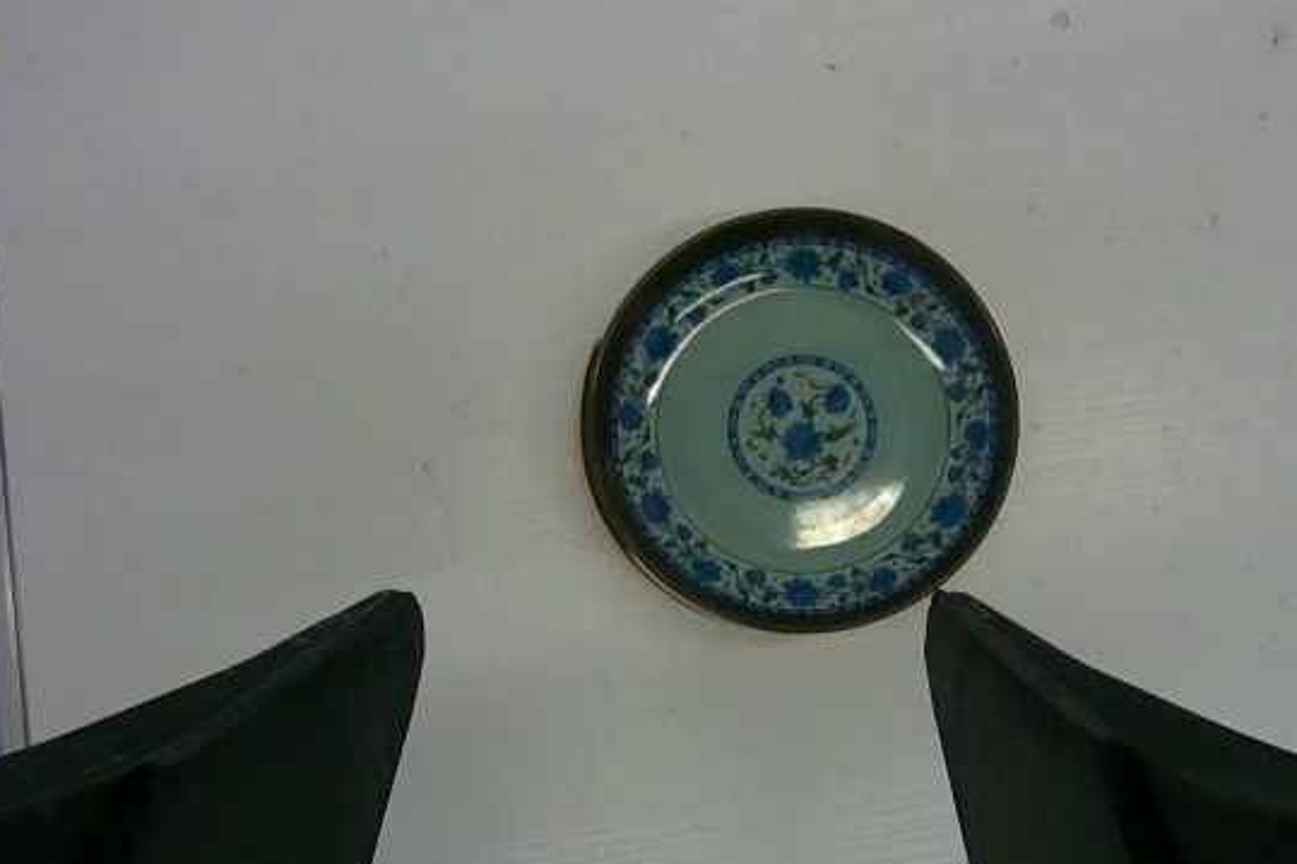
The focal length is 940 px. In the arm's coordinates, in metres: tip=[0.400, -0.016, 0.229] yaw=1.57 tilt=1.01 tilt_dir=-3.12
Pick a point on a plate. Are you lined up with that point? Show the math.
Plate: pixel (800, 393)
Going straight down, the gripper lands at: (708, 618)
Gap right in the image ≈ 0.033 m
Gap up in the image ≈ 0.080 m
Image right, in the arm's axes = (cos(yaw), sin(yaw)) = (cos(1.57), sin(1.57)) = (0.001, 1.000)
Image up, in the arm's axes = (-sin(yaw), cos(yaw)) = (-1.000, 0.001)
Move = gap right × image right + gap up × image up = 0.033 × (0.001, 1.000) + 0.080 × (-1.000, 0.001) = (-0.080, 0.033) m
Target = tip + move = (0.400, -0.016) + (-0.080, 0.033) = (0.320, 0.017) m
Distance to move = √((-0.080)² + 0.033²) = 0.087 m
Lined up (within 0.02 m)? 0.087 ≥ 0.02, so no
